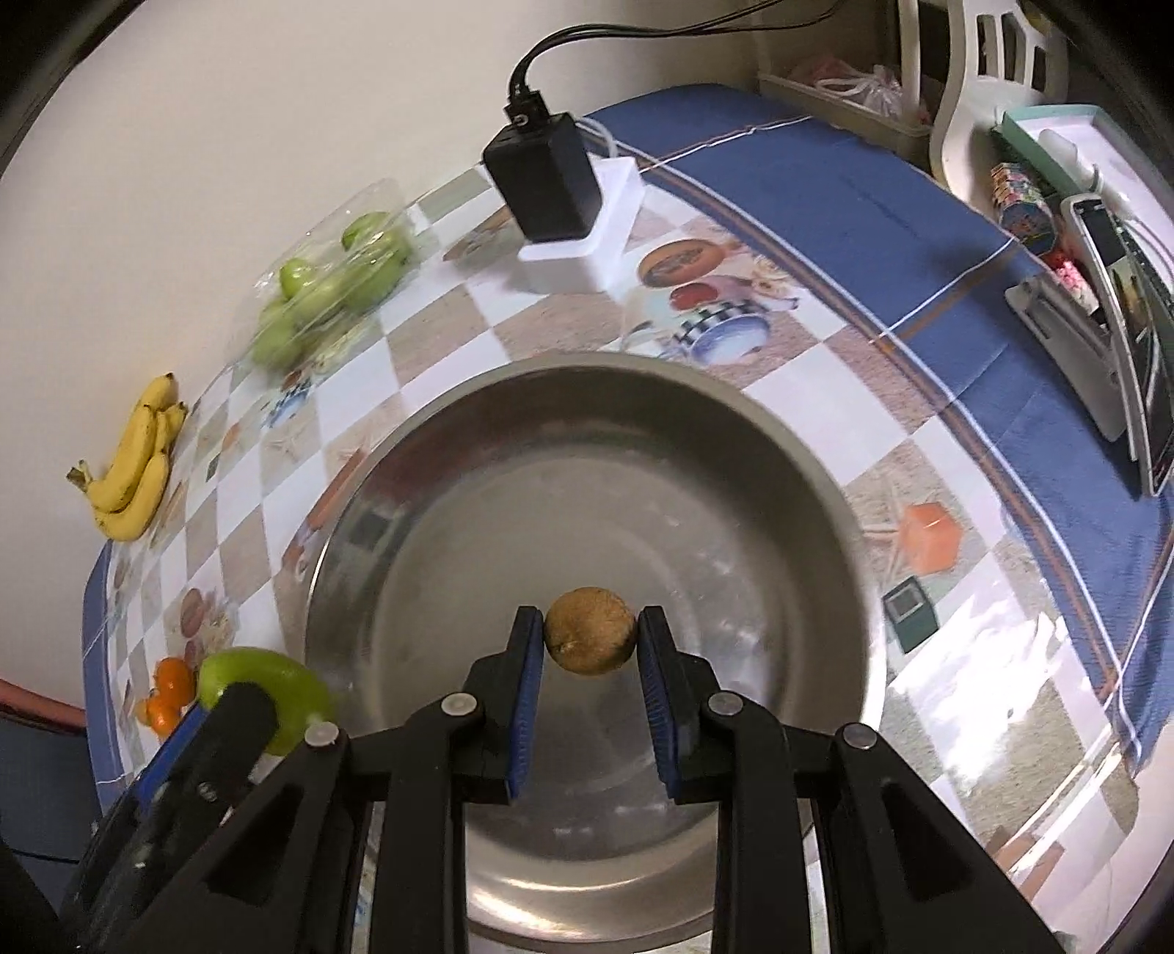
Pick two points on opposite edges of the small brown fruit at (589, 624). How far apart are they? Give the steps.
Real size ≈ 2.4 cm
Edge pixels: (589, 587), (589, 674)
Size in the image = 674 - 587 = 87 px
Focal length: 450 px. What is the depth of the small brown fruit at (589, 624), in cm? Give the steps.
Depth = focal length * real size / size in the image = 450 * 2.4 / 87 = 12.4 cm
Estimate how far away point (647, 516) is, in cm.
17.9
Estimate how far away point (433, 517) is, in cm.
20.7
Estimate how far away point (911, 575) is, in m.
0.139
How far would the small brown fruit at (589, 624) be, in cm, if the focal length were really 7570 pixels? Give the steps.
Depth = focal length * real size / size in the image = 7570 * 2.4 / 87 = 208.8 cm
